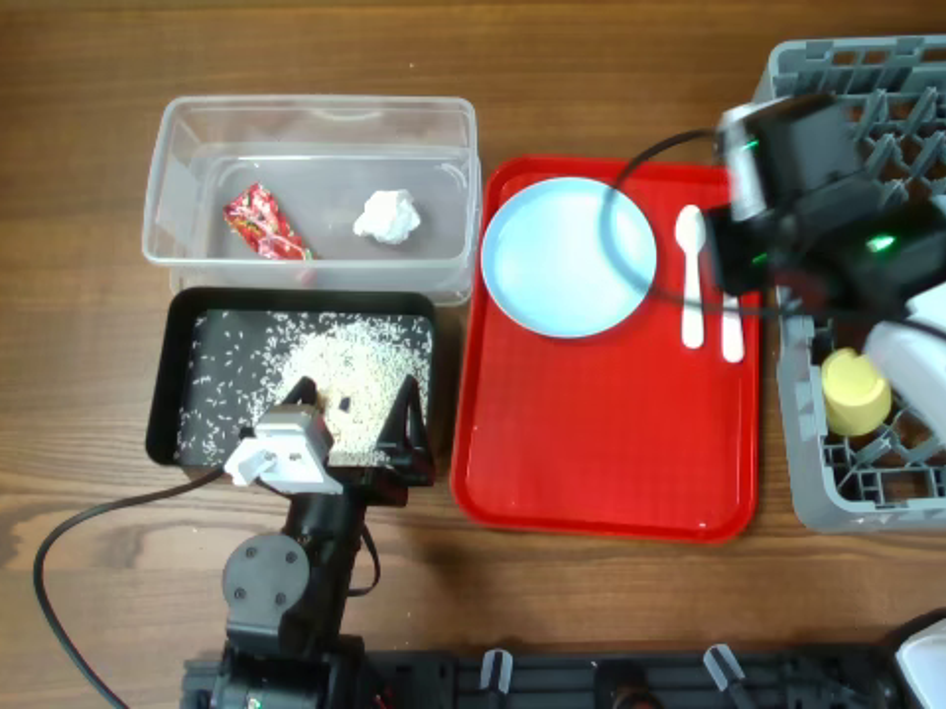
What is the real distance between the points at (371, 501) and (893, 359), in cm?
42.5
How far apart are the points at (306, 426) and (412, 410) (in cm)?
10.1
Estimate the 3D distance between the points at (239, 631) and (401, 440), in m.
0.174
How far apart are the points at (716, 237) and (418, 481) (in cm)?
30.4
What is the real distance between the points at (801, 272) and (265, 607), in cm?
39.3
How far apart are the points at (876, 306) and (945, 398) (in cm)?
5.8
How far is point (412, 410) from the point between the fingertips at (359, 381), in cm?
5.6
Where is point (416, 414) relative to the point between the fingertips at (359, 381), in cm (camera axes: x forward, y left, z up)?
-2.0, -5.1, -2.7
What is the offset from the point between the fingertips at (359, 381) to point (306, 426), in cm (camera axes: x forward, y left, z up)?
1.1, 4.8, -3.9
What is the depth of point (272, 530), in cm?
59.7
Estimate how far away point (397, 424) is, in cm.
69.2
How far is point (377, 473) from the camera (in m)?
0.676
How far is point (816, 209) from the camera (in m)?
0.531
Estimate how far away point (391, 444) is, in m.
0.677
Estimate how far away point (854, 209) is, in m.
0.536
